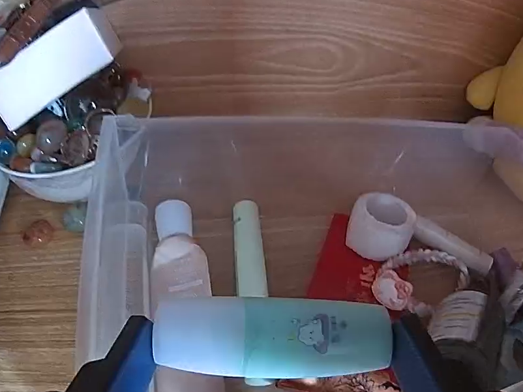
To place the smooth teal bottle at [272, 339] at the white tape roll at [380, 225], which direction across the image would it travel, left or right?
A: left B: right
B: right
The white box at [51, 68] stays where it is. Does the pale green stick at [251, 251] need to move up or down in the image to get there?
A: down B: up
B: up
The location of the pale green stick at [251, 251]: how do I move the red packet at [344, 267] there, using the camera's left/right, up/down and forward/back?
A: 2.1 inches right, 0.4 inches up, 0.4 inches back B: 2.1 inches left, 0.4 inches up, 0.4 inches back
B: 2.1 inches left, 0.4 inches up, 0.4 inches back
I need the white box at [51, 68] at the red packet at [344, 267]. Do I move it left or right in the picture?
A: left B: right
B: right
